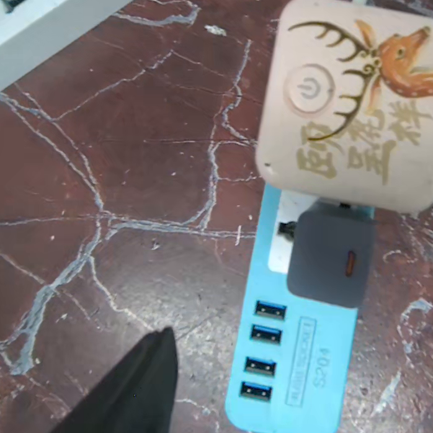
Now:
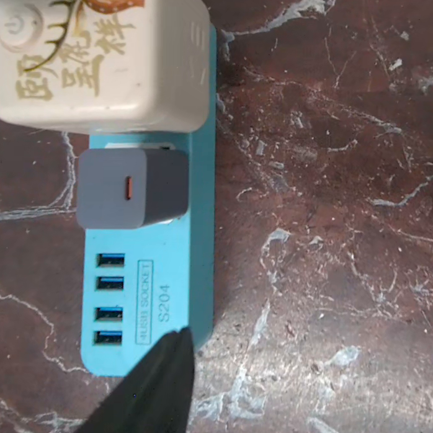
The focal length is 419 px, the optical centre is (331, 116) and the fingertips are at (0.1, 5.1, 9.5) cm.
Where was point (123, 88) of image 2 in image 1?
[413, 182]
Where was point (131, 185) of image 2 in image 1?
[353, 261]
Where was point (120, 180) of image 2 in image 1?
[342, 253]
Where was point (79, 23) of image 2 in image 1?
[374, 100]
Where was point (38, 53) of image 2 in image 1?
[326, 123]
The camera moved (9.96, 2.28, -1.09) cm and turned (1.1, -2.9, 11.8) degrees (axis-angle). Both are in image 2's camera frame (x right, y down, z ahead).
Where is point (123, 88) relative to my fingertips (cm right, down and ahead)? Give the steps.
Match in image 1: (413, 182)
Lens distortion: small
Corrected for the turn = (413, 182) rotated by (-1.1, 2.9, -11.8) degrees = (448, 170)
Parallax in x = 448 - 123 = 325 px
Pixels from centre = 448 - 331 = 117 px
Depth = (focal length * move right - pixels from centre * move ahead) / parallax = (419 * 9.96 - 117 * (-1.09)) / 325 = (4173.24 - (-127.53)) / 325 = 4300.77 / 325 = 13.2 cm
Right of the camera = (x - centre x) * depth / focal length = (123 - 331) * 13.2 / 419 = -6.6 cm
Down from the camera = (y - centre y) * depth / focal length = (88 - 116) * 13.2 / 419 = -0.9 cm
Offset = (right, down, depth) - fingertips = (-6.6, -0.9, 13.2) - (0.1, 5.1, 9.5) = (-6.7, -6.0, 3.7) cm
Would the fingertips close on that exact spot? no
